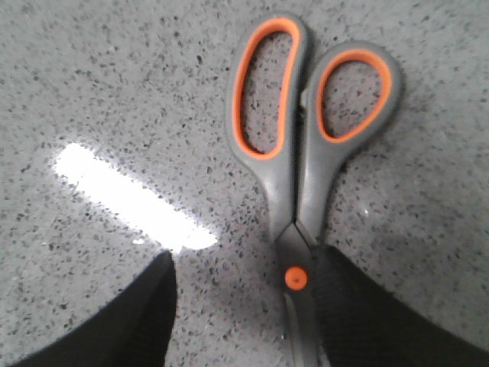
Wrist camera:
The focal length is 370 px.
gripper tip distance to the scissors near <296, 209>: 5.9 centimeters
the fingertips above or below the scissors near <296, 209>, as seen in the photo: below
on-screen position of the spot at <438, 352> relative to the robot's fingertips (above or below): below
